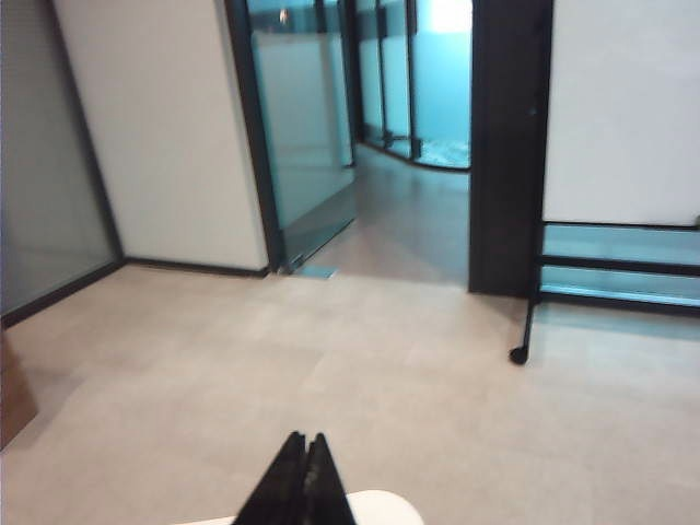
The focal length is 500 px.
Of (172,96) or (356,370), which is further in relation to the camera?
(172,96)

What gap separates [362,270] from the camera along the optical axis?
2.620m

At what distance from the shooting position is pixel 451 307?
217.2cm

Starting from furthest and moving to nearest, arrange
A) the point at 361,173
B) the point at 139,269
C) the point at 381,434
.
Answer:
the point at 361,173 → the point at 139,269 → the point at 381,434

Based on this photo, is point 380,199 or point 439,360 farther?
point 380,199

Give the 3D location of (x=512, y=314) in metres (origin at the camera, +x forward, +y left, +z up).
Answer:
(2.082, -0.652, -0.224)

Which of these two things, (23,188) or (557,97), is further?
(23,188)

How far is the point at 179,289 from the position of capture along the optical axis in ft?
8.447

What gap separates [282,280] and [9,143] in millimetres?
1401

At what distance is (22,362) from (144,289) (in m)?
0.687

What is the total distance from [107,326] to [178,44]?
4.306 feet

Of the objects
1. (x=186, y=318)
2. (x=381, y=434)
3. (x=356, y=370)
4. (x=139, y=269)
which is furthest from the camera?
(x=139, y=269)

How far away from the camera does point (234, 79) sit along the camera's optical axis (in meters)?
2.257

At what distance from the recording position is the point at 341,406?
1.628 metres

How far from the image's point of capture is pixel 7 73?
224.6cm

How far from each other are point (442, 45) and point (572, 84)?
2887mm

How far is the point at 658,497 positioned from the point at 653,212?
2.863 ft

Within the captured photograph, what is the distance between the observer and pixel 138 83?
2415 millimetres

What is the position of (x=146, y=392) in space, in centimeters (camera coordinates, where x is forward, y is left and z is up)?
(178.0, 74.9, -46.8)

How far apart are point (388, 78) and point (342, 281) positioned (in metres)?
2.664

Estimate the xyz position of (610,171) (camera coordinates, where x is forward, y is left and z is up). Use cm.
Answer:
(162.6, -82.8, 29.2)

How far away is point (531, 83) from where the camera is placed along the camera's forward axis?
6.049ft

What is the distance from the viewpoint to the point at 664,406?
1512mm
